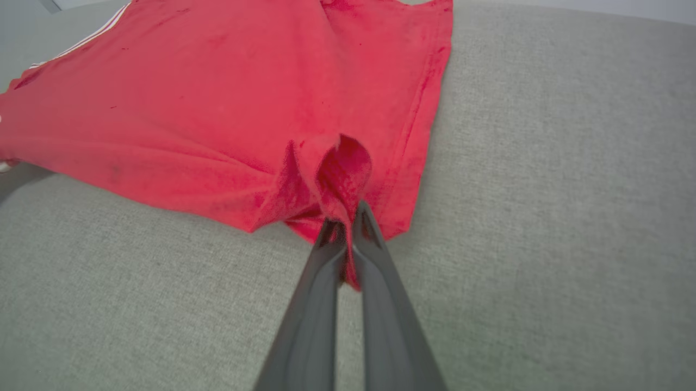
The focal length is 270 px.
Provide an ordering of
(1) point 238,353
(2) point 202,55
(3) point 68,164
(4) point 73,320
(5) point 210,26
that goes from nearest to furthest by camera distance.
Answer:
(1) point 238,353, (4) point 73,320, (3) point 68,164, (2) point 202,55, (5) point 210,26

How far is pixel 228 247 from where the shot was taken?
0.498 feet

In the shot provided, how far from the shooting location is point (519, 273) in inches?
5.04

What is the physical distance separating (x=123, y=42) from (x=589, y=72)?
0.46 m

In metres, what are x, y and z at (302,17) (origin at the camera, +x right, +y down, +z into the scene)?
(-0.043, -0.172, 0.259)

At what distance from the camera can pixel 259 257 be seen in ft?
0.48

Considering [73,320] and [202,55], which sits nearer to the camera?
[73,320]

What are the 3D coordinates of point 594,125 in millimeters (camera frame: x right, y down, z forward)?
(160, -44, 166)

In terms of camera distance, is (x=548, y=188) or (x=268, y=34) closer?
(x=548, y=188)

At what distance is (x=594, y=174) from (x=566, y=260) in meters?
0.06

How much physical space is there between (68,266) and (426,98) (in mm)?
264

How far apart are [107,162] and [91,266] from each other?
75 mm

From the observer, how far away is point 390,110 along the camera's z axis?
0.608 ft

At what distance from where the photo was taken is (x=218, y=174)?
17.0cm

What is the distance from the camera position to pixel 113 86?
0.25 metres

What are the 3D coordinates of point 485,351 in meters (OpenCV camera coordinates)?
(0.062, 0.071, 0.116)

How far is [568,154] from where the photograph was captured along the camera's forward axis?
157mm

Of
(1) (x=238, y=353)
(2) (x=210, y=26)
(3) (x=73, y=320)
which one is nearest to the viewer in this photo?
(1) (x=238, y=353)

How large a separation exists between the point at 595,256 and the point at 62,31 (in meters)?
0.68

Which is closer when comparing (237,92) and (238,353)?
(238,353)

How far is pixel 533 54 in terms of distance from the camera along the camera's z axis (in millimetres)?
210

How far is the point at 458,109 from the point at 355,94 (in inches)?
2.91

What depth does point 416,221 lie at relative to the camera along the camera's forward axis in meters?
0.14
